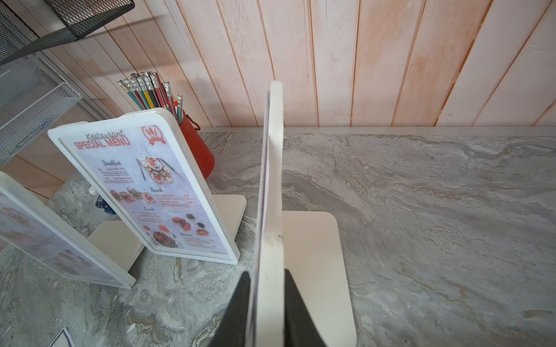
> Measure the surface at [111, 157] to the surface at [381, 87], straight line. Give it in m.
Around 0.395 metres.
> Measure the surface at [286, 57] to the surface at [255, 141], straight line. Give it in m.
Around 0.164 metres.
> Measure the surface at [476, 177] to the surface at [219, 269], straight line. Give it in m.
Around 0.377 metres.
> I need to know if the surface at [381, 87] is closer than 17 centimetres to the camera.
No
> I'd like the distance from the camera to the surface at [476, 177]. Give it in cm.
Roughly 25.9 centimetres from the viewpoint.
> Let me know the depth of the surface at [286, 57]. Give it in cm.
34.0 centimetres or so.
